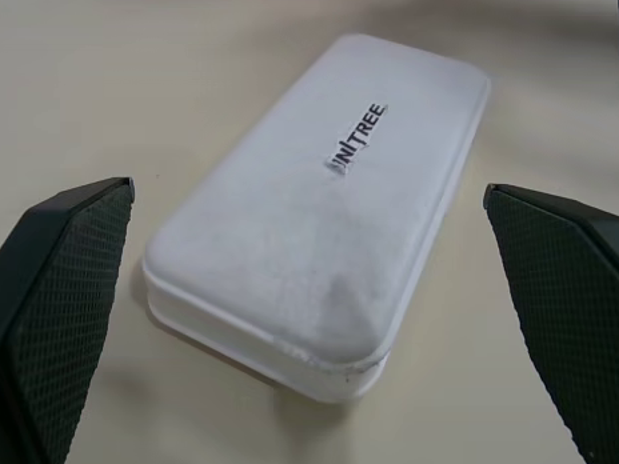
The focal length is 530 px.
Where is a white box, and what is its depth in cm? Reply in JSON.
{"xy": [287, 264], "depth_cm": 14.7}
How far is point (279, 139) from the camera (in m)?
0.194
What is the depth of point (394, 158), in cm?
19.0
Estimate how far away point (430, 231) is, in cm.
16.5
